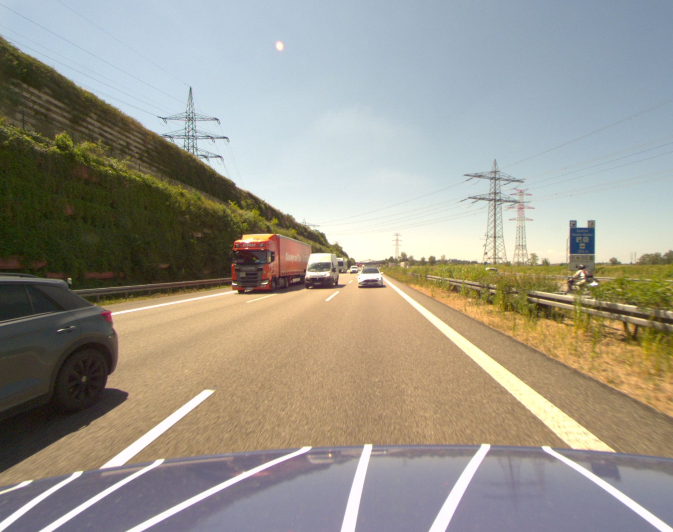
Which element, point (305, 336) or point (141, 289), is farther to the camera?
point (141, 289)

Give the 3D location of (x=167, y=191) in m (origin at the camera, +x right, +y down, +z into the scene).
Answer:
(-14.16, -6.36, 31.40)

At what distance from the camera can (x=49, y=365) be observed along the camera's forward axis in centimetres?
378

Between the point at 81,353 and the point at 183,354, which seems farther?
the point at 183,354

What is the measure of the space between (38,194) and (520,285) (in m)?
23.0

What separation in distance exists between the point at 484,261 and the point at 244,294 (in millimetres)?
58568

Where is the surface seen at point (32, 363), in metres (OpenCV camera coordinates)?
(-2.84, 0.93, 3.58)

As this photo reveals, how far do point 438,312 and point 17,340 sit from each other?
10.3 metres

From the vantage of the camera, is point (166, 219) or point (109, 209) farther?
point (166, 219)

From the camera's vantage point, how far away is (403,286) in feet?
82.8

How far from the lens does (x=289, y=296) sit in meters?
20.1

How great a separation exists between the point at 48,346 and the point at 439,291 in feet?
59.6

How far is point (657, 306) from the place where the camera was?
16.1 feet

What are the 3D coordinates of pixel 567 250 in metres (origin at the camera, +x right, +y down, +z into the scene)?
(28.51, -1.84, 39.93)

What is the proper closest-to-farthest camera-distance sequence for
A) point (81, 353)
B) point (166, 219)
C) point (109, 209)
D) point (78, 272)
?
1. point (81, 353)
2. point (78, 272)
3. point (109, 209)
4. point (166, 219)

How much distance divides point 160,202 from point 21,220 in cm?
1222

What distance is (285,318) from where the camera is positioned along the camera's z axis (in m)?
11.7

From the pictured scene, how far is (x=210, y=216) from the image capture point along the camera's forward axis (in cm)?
3892

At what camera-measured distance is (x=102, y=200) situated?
2383cm

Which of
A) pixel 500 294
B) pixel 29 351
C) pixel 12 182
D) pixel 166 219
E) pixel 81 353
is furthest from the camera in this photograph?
pixel 166 219

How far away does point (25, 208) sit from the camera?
18.6 m

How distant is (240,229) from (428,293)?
3144 centimetres

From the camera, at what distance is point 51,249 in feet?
63.6
